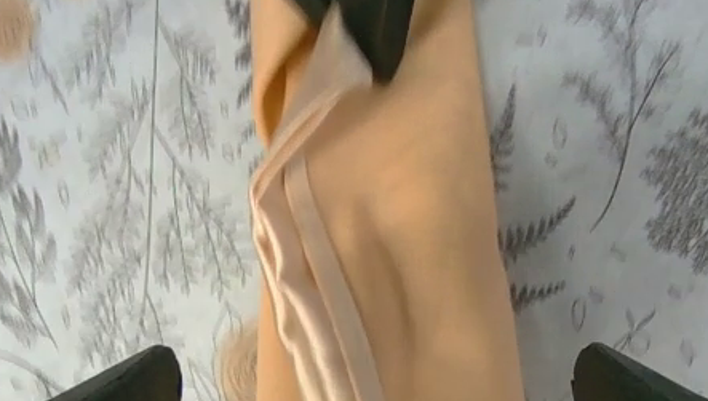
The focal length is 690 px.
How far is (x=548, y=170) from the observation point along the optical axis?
22.9cm

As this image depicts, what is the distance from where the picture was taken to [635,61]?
228mm

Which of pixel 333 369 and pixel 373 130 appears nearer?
pixel 333 369

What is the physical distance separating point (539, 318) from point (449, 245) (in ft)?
0.142

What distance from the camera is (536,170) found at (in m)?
0.230

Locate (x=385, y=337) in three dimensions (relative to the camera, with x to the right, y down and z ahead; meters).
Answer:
(0.010, 0.041, 0.201)

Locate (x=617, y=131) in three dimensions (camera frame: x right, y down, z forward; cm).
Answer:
(8.6, -2.2, 22.6)

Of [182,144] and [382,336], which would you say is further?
[182,144]

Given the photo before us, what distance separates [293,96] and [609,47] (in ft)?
0.346

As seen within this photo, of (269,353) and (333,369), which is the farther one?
(269,353)

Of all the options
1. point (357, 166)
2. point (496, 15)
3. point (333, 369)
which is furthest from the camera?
point (496, 15)

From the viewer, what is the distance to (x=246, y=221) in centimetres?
25.1

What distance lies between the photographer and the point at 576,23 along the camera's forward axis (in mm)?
234

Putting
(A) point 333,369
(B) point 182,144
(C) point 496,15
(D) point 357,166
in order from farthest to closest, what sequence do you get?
1. (B) point 182,144
2. (C) point 496,15
3. (D) point 357,166
4. (A) point 333,369

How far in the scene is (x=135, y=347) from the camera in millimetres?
255

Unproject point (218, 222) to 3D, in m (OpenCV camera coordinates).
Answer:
(-0.049, 0.009, 0.254)

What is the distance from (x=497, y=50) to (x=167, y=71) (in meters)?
0.121

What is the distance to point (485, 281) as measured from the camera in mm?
208

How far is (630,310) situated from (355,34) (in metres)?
0.122

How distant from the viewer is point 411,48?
0.753 feet

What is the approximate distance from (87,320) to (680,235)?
0.212 meters

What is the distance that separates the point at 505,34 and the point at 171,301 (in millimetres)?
151

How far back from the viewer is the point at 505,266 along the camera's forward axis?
0.748 ft
